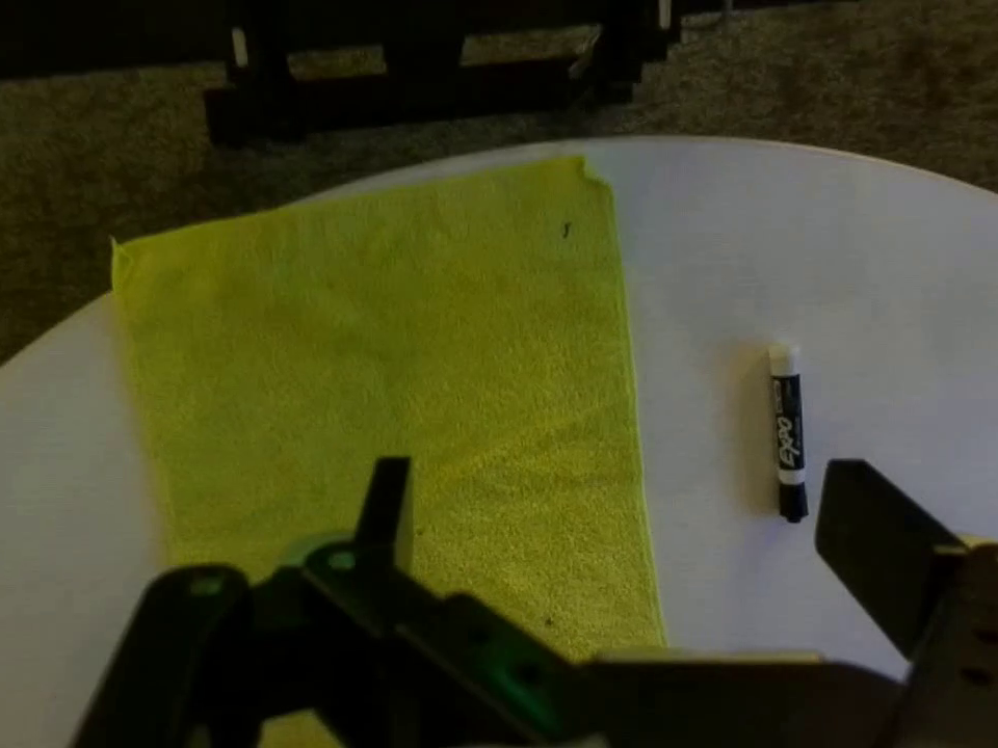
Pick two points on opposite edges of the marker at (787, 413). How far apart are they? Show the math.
Real size ≈ 12.1 cm
Endpoints: (782, 343), (795, 523)
Apparent size = √((795 - 782)² + (523 - 343)²) = 180 px
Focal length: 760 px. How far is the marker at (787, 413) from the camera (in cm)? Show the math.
Depth = focal length · real size / apparent size = 760 · 12.1 / 180 = 51.1 cm
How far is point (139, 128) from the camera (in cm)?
116.5
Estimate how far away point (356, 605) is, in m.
0.105
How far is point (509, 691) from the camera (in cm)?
8.2
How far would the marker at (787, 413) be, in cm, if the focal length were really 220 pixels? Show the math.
Depth = focal length · real size / apparent size = 220 · 12.1 / 180 = 14.8 cm
